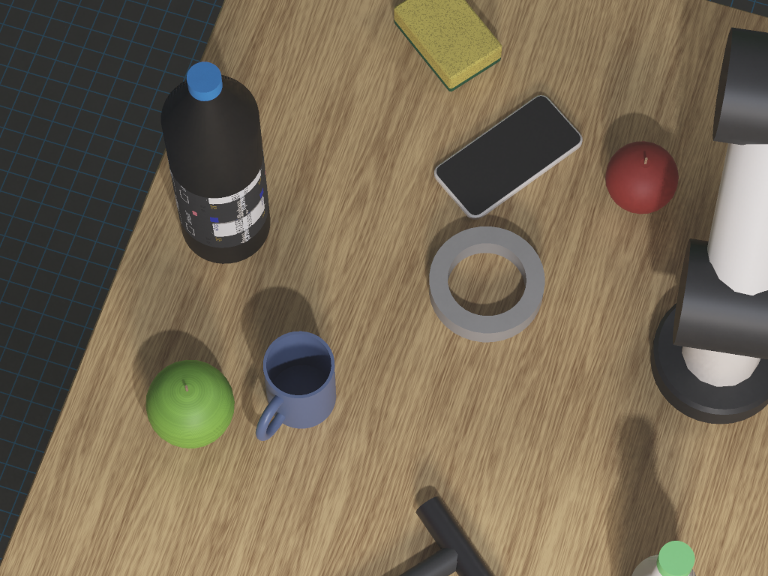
Q1. How far does the mug near column 297, row 383 lie from the point of view of this shot? Round it. Write numbers in words.
A1. Two hundred twenty-eight centimetres

Q2. Determine the distance from the phone near column 508, row 157 to the sponge near column 448, row 38. Round it. Write numbers in words.
A2. Fourteen centimetres

Q3. Is it pixel column 13, row 99 or the phone near column 508, row 157 that's farther from the camera?
A3. Pixel column 13, row 99

Q4. Estimate depth: pixel column 349, row 572. Round it. Write numbers in words.
A4. Two hundred twenty-one centimetres

Q5. In the actual world, the mug near column 297, row 383 is how far from pixel column 13, row 99? Round it. Write numbers in words.
A5. One hundred twenty-four centimetres

